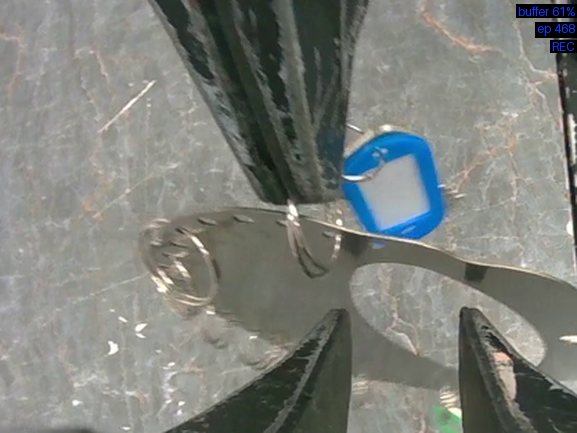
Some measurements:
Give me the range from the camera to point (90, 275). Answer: 0.522 meters.
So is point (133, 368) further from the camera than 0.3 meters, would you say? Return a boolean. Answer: True
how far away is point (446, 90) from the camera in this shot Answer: 0.497 meters.
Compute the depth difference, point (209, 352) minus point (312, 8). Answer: 0.368 meters.
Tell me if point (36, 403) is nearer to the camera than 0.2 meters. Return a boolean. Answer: False
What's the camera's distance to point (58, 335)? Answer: 0.506 meters.
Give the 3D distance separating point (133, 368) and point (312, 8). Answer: 0.425 meters.
